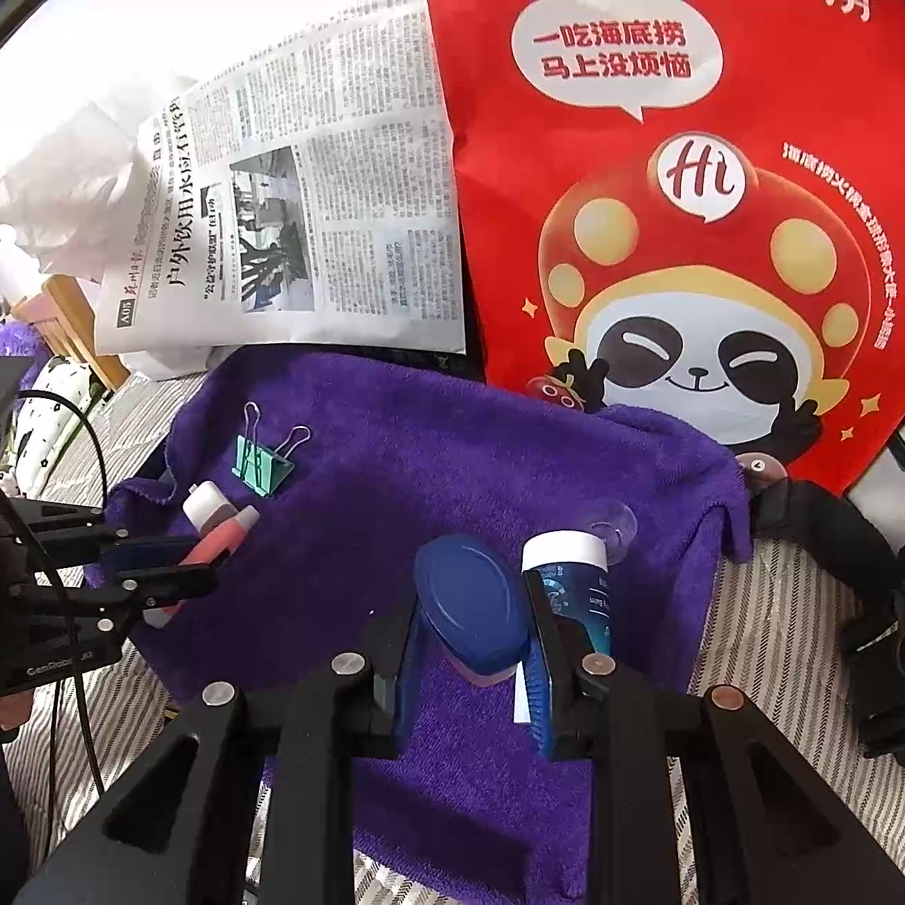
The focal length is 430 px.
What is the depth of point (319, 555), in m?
0.21
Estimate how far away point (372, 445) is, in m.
0.25
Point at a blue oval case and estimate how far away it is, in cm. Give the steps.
Position in the image: (473, 601)
Edge pixels: (428, 623), (521, 580)
Apparent size = √((521 - 428)² + (623 - 580)²) = 102 px
Physical size ≈ 2.4 cm
Distance = focal length × physical size / apparent size = 430 × 2.4 / 102 = 10.1 cm
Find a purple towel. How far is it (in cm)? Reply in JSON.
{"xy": [412, 457], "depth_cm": 23.7}
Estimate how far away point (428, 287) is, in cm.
19.9
